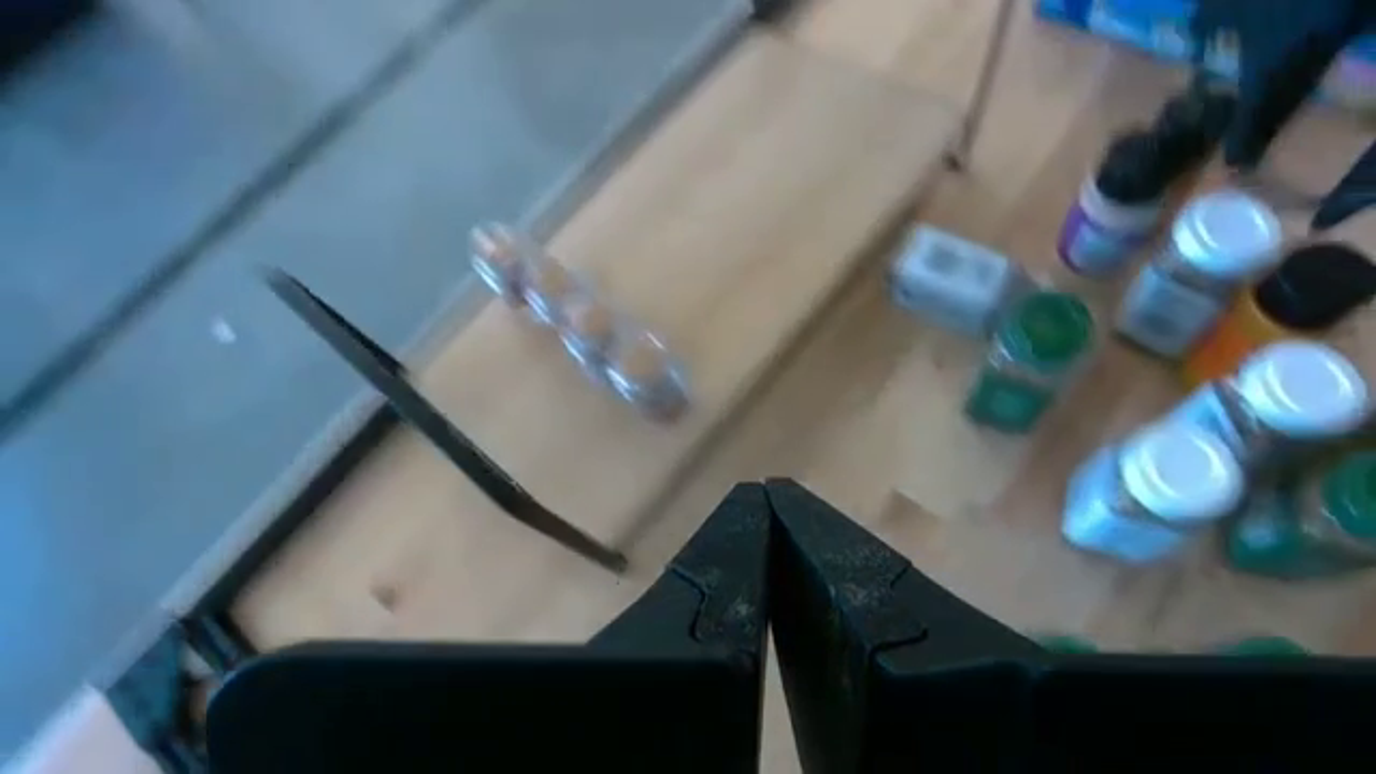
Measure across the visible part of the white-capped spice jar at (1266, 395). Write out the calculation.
Actual size: about 5.2 cm
Edge pixels: (1250, 358), (1292, 454)
Size in pixels = sqrt((1292 - 1250)^2 + (454 - 358)^2) = 105 px
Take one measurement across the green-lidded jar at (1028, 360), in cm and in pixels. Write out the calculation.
Actual size: about 4.2 cm
Edge pixels: (993, 339), (1063, 381)
Size in pixels = sqrt((1063 - 993)^2 + (381 - 339)^2) = 82 px
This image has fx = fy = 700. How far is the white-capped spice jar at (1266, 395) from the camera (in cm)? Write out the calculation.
Distance from the camera = focal length * actual size / size in pixels = 700 * 5.2 / 105 = 34.7 cm
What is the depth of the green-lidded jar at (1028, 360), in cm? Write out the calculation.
Distance from the camera = focal length * actual size / size in pixels = 700 * 4.2 / 82 = 35.9 cm
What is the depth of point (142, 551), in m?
1.515
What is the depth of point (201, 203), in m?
1.951
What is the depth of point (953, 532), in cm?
43.4
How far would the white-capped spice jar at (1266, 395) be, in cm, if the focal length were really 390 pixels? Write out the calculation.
Distance from the camera = focal length * actual size / size in pixels = 390 * 5.2 / 105 = 19.3 cm
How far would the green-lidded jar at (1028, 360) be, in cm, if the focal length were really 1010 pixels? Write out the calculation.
Distance from the camera = focal length * actual size / size in pixels = 1010 * 4.2 / 82 = 51.7 cm
